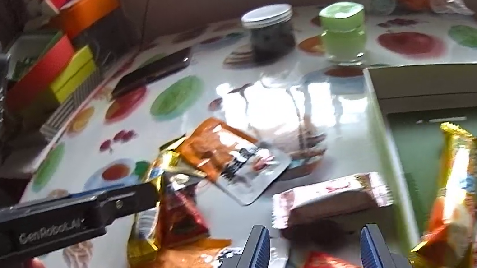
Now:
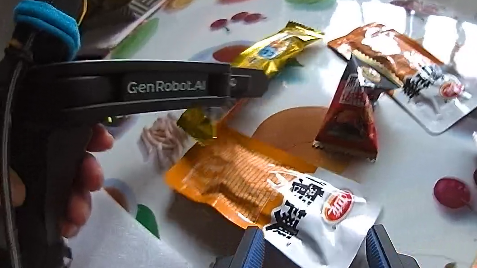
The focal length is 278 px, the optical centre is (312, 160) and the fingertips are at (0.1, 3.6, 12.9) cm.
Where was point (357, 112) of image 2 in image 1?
[182, 210]
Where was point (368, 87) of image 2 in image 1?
[181, 189]
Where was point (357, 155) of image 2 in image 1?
[192, 239]
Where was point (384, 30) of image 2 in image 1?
[214, 126]
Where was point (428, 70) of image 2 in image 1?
[243, 151]
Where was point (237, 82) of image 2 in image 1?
[123, 203]
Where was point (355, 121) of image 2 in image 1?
[185, 216]
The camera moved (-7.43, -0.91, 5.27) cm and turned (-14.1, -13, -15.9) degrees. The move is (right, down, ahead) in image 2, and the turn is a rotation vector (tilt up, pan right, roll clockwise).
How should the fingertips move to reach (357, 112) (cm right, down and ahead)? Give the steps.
In image 1: (182, 210)
Lens distortion: too large to triangulate
Depth by eye ≈ 14.7 cm
Right of the camera = (x − centre x) × depth / focal length = (357 − 312) × 14.7 / 278 = 2.4 cm
Down from the camera = (y − centre y) × depth / focal length = (112 − 160) × 14.7 / 278 = -2.5 cm
Offset = (right, down, depth) − fingertips = (2.4, -2.5, 14.7) − (0.1, 3.6, 12.9) = (2.3, -6.1, 1.8) cm
Is that point where the fingertips would close? no
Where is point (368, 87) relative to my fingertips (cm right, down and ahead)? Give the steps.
In image 1: (181, 189)
Lens distortion: too large to triangulate
Depth by eye ≈ 14.6 cm
Right of the camera ≈ 3.1 cm
Down from the camera ≈ -4.0 cm
Offset = (right, down, depth) − fingertips = (3.1, -4.0, 14.6) − (0.1, 3.6, 12.9) = (3.0, -7.6, 1.7) cm
Is that point where the fingertips would close? no
